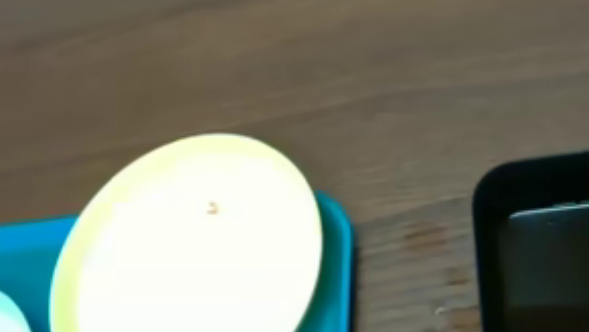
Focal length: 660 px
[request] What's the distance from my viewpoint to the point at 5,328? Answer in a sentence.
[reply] It's roughly 0.457 m from the lens.
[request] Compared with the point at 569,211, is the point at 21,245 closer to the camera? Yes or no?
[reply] no
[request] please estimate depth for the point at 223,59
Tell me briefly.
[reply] Approximately 0.570 m.
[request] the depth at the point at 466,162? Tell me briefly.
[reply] Somewhere near 0.417 m.
